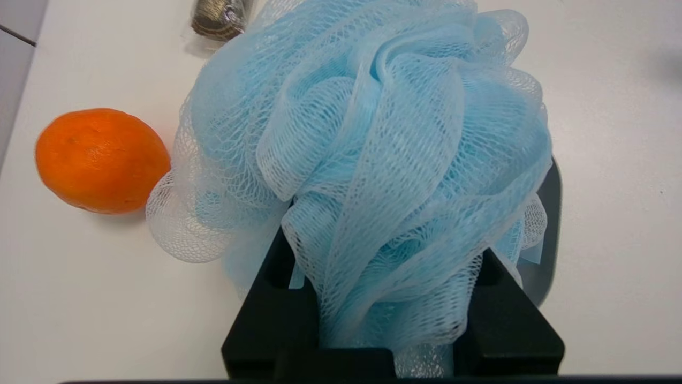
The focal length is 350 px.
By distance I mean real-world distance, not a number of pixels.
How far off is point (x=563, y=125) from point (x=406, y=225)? 18.6 cm
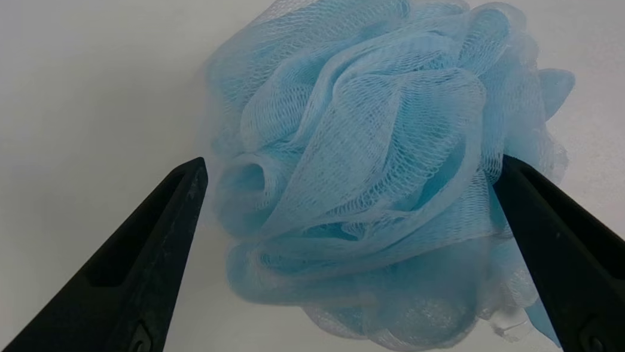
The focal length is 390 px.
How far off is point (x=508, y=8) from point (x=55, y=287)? 31.3 cm
